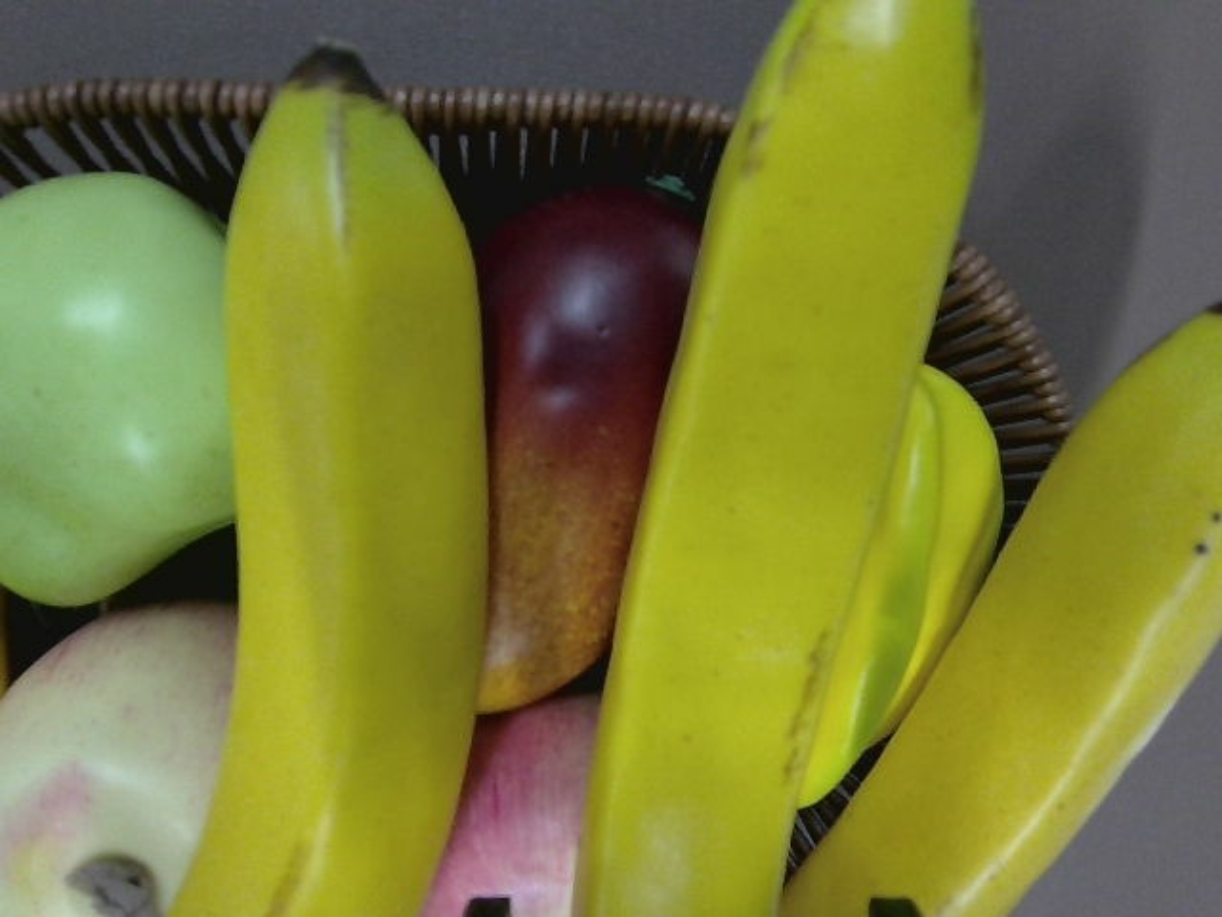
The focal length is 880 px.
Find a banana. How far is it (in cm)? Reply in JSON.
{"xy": [350, 272], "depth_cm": 12.4}
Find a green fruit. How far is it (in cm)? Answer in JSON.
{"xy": [117, 476], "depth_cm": 14.8}
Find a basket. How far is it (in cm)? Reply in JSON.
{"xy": [510, 148], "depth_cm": 17.3}
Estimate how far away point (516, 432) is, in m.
0.159
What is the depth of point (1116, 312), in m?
0.224
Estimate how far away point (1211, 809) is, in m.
0.263
